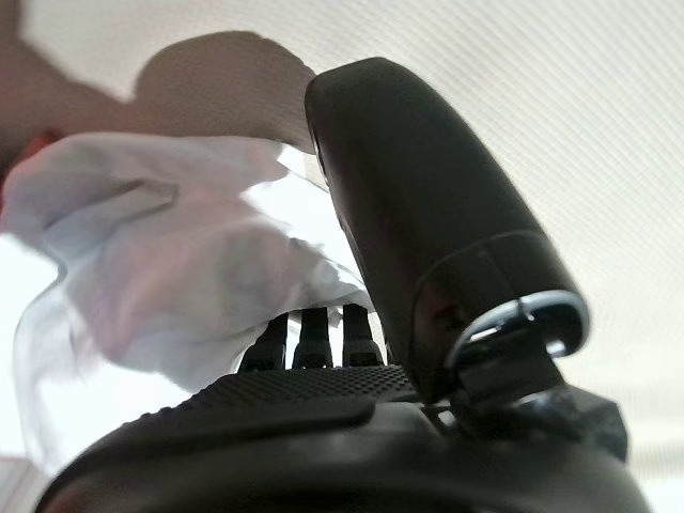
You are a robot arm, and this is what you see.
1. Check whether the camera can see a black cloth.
nope
